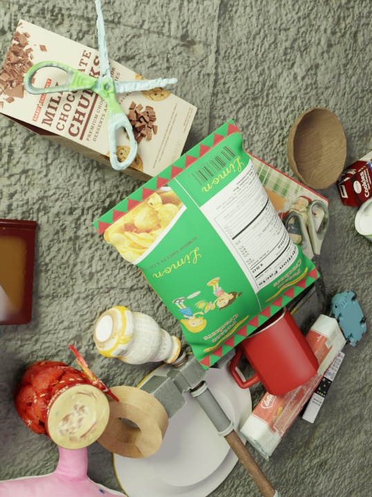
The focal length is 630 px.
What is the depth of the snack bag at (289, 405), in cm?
96.1
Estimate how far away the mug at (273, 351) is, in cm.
88.8
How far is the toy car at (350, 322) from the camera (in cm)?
102.2
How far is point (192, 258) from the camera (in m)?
0.715
